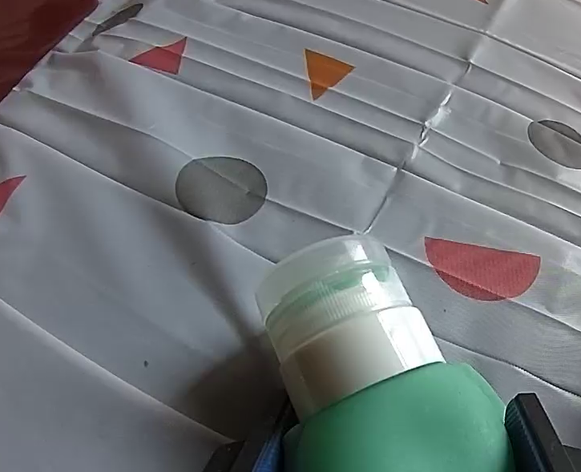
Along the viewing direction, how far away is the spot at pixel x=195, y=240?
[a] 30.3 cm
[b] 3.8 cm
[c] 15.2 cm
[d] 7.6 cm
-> c
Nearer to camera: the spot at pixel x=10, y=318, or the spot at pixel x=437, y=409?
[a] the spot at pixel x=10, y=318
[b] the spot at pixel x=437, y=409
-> b
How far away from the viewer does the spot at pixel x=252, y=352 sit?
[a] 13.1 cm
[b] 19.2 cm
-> a
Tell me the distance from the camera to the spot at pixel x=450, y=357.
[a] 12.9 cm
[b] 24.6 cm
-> a
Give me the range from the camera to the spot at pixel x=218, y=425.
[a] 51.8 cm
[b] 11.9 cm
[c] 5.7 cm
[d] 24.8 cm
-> b
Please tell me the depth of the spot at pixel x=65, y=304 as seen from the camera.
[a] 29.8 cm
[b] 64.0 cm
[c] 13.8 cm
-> c
